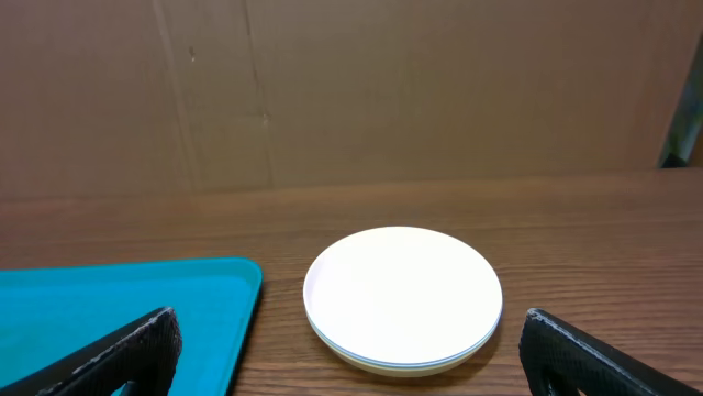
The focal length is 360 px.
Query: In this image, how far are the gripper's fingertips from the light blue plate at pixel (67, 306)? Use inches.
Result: 17.2
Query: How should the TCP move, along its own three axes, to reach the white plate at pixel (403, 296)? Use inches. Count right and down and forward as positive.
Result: (2.1, 6.5, 8.2)
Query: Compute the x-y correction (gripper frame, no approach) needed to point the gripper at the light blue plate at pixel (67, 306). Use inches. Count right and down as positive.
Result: (-12.3, 7.9)
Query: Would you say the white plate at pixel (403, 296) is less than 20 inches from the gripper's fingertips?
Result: yep
